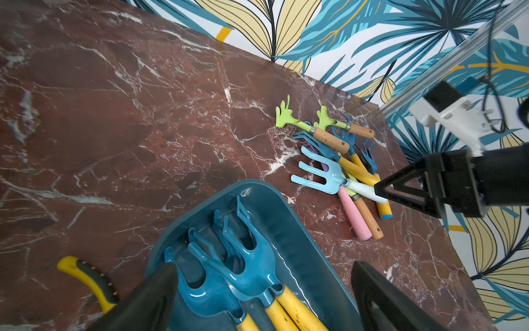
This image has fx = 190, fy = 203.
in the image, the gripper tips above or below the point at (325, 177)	below
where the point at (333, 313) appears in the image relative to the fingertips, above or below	below
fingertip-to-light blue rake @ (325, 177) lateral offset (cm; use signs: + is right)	12.2
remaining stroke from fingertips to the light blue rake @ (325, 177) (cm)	25.5
